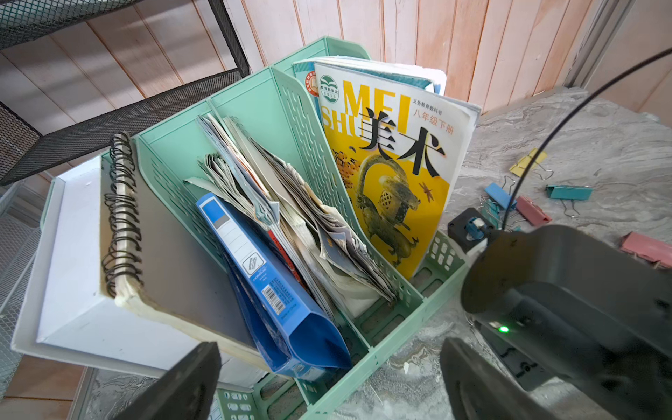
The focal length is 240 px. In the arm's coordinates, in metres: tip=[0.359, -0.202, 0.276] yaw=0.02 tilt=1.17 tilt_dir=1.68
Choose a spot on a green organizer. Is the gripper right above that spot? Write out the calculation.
Green organizer: pixel (269, 101)
Spot straight below the gripper: (373, 398)
Gap right in the image ≈ -0.081 m
Gap up in the image ≈ 0.268 m
Image right, in the arm's axes = (cos(yaw), sin(yaw)) = (cos(0.02), sin(0.02)) = (1.000, 0.020)
Image up, in the arm's axes = (-sin(yaw), cos(yaw)) = (-0.020, 1.000)
Move = gap right × image right + gap up × image up = -0.081 × (1.000, 0.020) + 0.268 × (-0.020, 1.000) = (-0.086, 0.266) m
Goal = tip + move = (0.359, -0.202) + (-0.086, 0.266) = (0.273, 0.064) m
Length of the move = √((-0.086)² + 0.266²) = 0.280 m
Lined up (within 0.02 m)? 0.280 ≥ 0.02, so no
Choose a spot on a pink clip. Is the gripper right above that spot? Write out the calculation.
Pink clip: pixel (530, 210)
Spot straight below the gripper: (373, 398)
Gap right in the image ≈ 0.280 m
Gap up in the image ≈ 0.224 m
Image right, in the arm's axes = (cos(yaw), sin(yaw)) = (cos(0.02), sin(0.02)) = (1.000, 0.020)
Image up, in the arm's axes = (-sin(yaw), cos(yaw)) = (-0.020, 1.000)
Move = gap right × image right + gap up × image up = 0.280 × (1.000, 0.020) + 0.224 × (-0.020, 1.000) = (0.276, 0.230) m
Goal = tip + move = (0.359, -0.202) + (0.276, 0.230) = (0.635, 0.028) m
Length of the move = √(0.276² + 0.230²) = 0.359 m
Lined up (within 0.02 m)? 0.359 ≥ 0.02, so no
